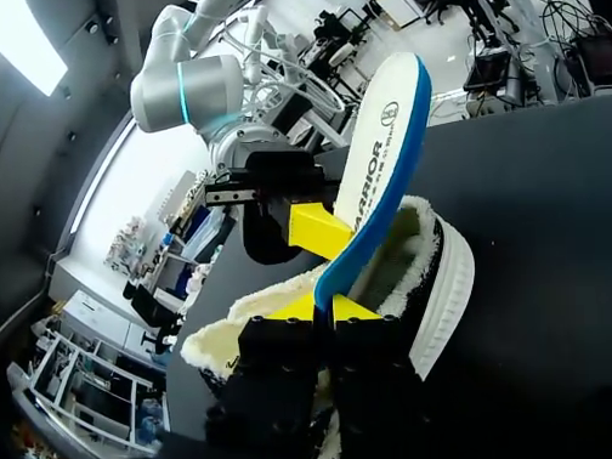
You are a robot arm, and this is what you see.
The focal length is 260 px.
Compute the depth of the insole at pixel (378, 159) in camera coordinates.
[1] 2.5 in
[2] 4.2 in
[2]
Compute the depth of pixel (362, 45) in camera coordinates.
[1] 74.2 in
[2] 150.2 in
[2]
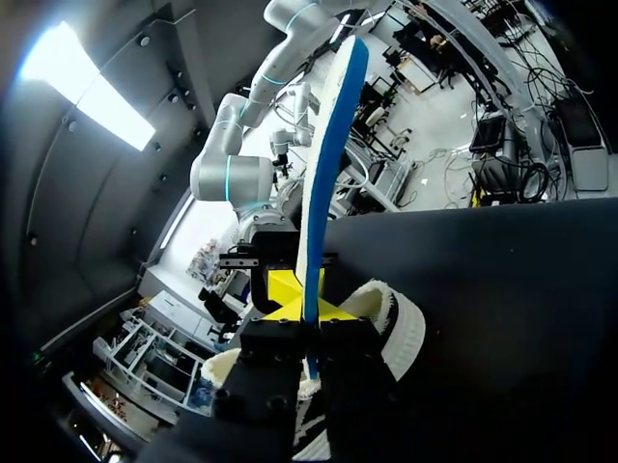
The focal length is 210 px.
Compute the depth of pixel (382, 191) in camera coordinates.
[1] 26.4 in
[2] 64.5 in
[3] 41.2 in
[2]
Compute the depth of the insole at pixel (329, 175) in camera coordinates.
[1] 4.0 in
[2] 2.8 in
[2]
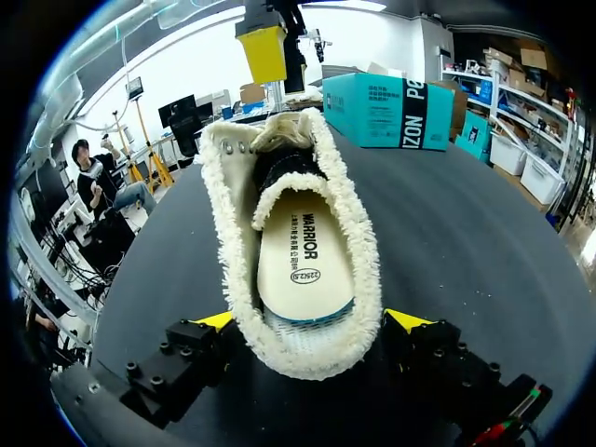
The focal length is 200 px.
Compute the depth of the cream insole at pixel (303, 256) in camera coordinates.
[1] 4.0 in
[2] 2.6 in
[1]
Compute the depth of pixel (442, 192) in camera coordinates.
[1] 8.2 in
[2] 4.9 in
[1]
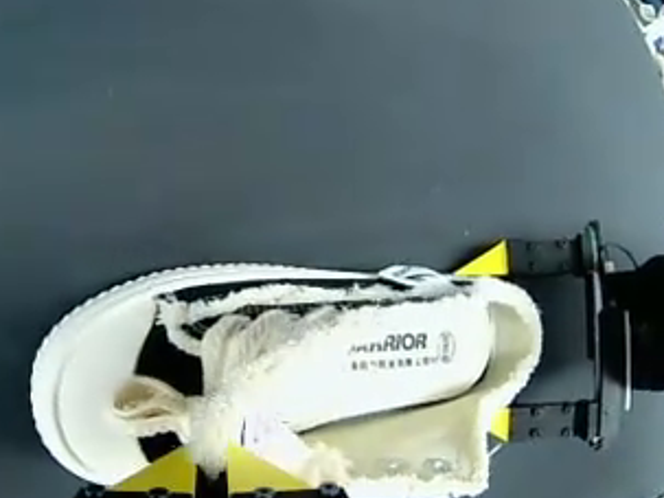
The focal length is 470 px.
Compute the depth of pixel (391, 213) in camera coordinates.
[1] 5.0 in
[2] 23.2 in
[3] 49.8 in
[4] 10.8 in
[4]
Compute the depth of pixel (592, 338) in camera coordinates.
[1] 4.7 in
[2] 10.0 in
[2]
